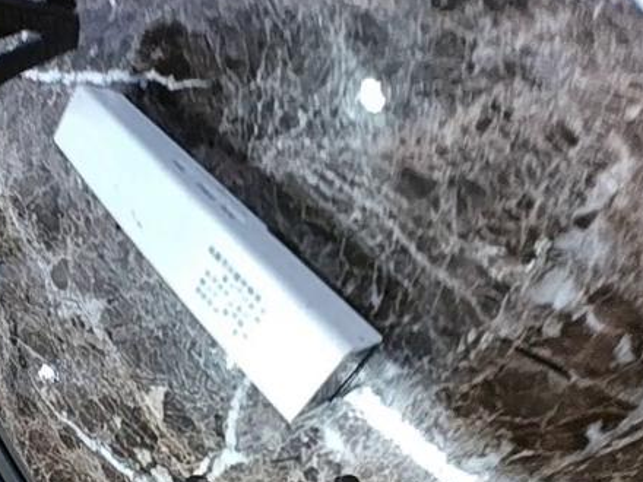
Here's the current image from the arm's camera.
Please estimate how far the surface at [455, 279] lies from the surface at [303, 120].
[a] 3.3 cm
[b] 6.8 cm
[c] 14.1 cm
[b] 6.8 cm
depth of the surface at [256, 62]
[a] 5.7 cm
[b] 9.7 cm
[c] 3.3 cm
[d] 16.6 cm
[d] 16.6 cm
Could you figure out which of the surface at [522, 403] and the surface at [135, 333] is farther away?
[a] the surface at [522, 403]
[b] the surface at [135, 333]
[b] the surface at [135, 333]
Measured from the camera, is the surface at [455, 279] farther than the surface at [303, 120]?
[a] No
[b] Yes
[a] No
